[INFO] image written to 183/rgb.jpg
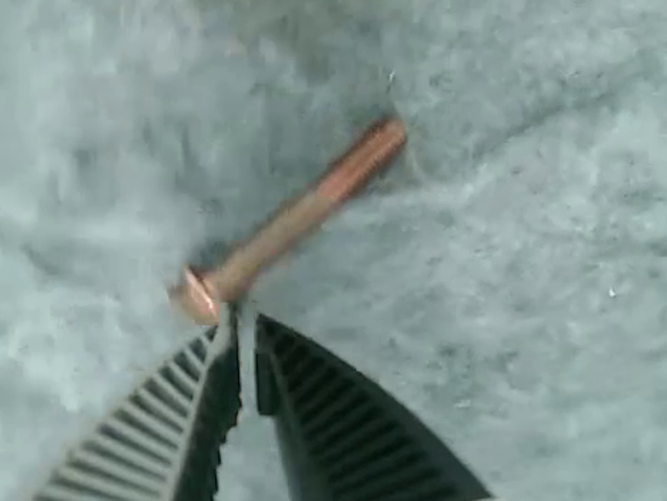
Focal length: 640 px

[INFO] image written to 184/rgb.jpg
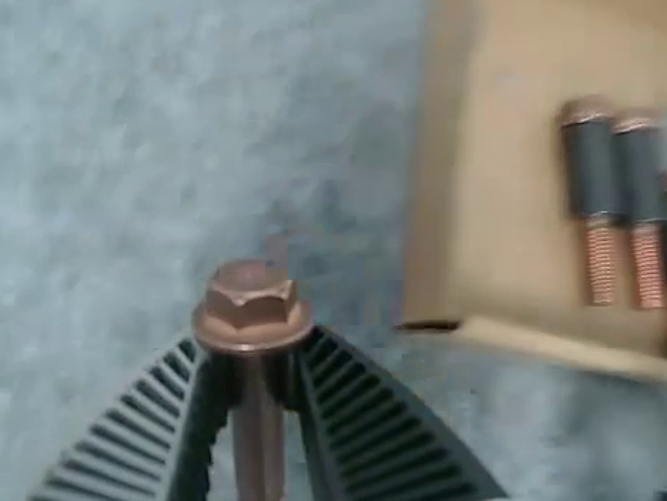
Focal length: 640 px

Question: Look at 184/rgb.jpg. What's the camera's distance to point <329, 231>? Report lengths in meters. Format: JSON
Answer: {"value_m": 0.214}

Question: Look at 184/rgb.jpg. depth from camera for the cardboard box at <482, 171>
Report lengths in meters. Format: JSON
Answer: {"value_m": 0.234}

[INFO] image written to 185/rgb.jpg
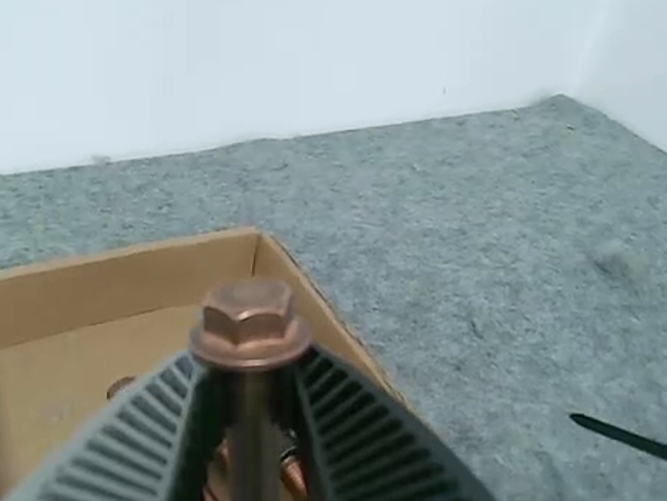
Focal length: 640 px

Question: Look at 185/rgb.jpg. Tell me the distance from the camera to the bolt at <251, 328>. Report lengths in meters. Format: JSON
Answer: {"value_m": 0.110}

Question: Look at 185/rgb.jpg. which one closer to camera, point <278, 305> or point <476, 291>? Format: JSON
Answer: {"value": "point <278, 305>"}

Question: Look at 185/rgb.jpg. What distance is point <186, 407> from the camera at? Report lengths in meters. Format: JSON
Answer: {"value_m": 0.098}

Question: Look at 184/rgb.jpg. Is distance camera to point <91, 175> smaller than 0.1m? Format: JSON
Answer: {"value": false}

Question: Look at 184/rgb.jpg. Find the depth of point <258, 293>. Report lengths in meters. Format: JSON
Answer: {"value_m": 0.111}

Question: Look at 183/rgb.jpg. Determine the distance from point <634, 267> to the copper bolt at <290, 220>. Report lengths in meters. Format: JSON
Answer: {"value_m": 0.096}

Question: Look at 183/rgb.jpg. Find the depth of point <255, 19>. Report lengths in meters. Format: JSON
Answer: {"value_m": 0.176}

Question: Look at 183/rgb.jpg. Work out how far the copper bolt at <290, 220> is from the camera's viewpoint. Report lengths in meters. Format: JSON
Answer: {"value_m": 0.175}

